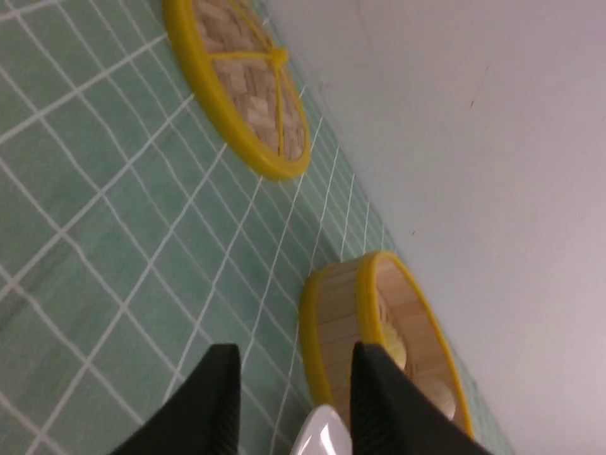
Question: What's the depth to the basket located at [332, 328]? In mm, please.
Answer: about 447 mm

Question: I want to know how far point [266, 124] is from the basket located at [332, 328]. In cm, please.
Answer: about 19.6 cm

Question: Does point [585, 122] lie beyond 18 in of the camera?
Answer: yes

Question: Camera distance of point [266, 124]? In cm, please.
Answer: about 52.0 cm

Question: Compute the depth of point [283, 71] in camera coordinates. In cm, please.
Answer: about 58.3 cm

